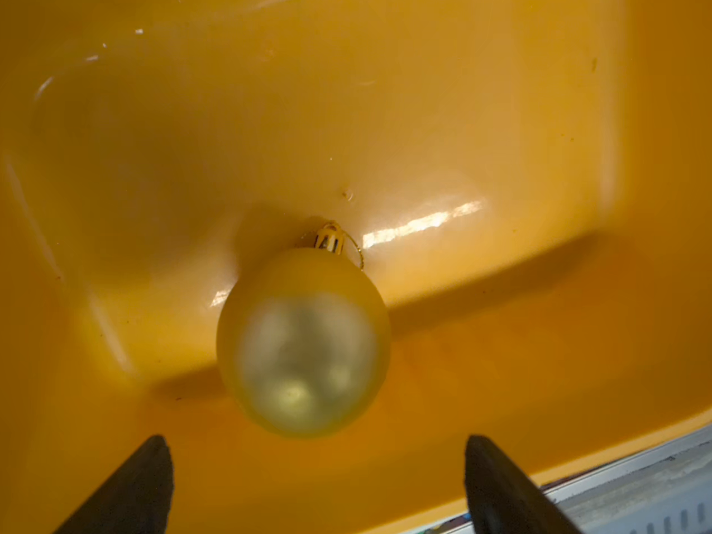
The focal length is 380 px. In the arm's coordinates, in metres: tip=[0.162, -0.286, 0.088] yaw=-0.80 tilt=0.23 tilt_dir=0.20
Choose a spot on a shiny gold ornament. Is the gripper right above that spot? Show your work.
Shiny gold ornament: at (304, 331)
Spot straight below the gripper: (316, 392)
Offset right in the picture: about -0.003 m
Offset up in the picture: about 0.018 m
Picture right, in the arm's axes = (cos(yaw), sin(yaw)) = (cos(-0.80), sin(-0.80)) = (0.697, -0.717)
Picture up, in the arm's axes = (-sin(yaw), cos(yaw)) = (0.717, 0.697)
Move = offset right * picture right + offset up * picture up = -0.003 * (0.697, -0.717) + 0.018 * (0.717, 0.697) = (0.011, 0.015) m
Goal = tip + move = (0.162, -0.286) + (0.011, 0.015) = (0.173, -0.271) m
Distance to move = sqrt(0.011^2 + 0.015^2) = 0.019 m
Lined up (within 0.02 m)? 0.019 < 0.02, so yes
